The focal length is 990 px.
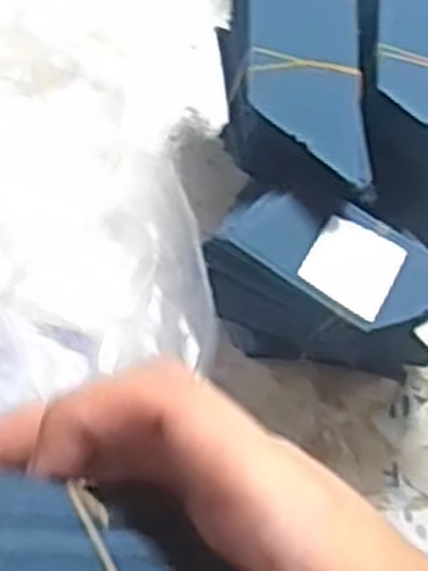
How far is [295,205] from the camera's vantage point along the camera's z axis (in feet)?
1.416

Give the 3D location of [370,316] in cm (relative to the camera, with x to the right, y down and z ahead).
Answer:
(6.5, 1.2, 42.7)

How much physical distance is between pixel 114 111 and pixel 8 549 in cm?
38.4

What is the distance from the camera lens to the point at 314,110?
417 millimetres

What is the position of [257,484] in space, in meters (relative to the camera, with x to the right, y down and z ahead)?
(0.010, 0.047, 0.244)

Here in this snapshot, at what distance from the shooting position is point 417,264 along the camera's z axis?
0.432 metres

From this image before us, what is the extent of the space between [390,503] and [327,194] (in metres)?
0.185

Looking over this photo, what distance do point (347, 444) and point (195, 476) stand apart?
30.7cm

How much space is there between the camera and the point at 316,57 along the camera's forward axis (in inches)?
16.95

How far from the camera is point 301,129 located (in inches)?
16.30

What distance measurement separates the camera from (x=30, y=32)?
55.6 cm

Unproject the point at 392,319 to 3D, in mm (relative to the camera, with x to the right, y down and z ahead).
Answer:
(74, 14, 426)

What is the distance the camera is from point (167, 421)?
0.802 feet

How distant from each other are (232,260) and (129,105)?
17.0 cm

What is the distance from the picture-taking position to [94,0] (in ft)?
1.905

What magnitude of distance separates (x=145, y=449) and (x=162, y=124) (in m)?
0.347

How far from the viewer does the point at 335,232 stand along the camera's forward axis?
43.2 centimetres
